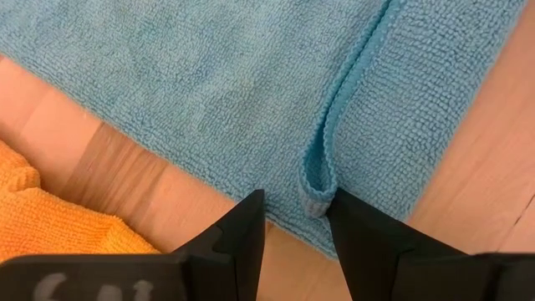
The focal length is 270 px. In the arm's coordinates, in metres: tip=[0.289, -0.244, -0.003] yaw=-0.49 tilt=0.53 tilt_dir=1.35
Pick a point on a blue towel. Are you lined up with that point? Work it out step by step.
Blue towel: at (299, 97)
Where the gripper would land: (294, 200)
Offset right in the image: about 0.003 m
Offset up in the image: about 0.043 m
Image right, in the arm's axes = (cos(yaw), sin(yaw)) = (cos(-0.49), sin(-0.49)) = (0.882, -0.471)
Image up, in the arm's axes = (-sin(yaw), cos(yaw)) = (0.471, 0.882)
Move = offset right * image right + offset up * image up = 0.003 * (0.882, -0.471) + 0.043 * (0.471, 0.882) = (0.023, 0.037) m
New position = tip + move = (0.289, -0.244) + (0.023, 0.037) = (0.312, -0.207) m
Distance to move = sqrt(0.023^2 + 0.037^2) = 0.044 m
Lined up (within 0.02 m)? 0.044 >= 0.02, so no
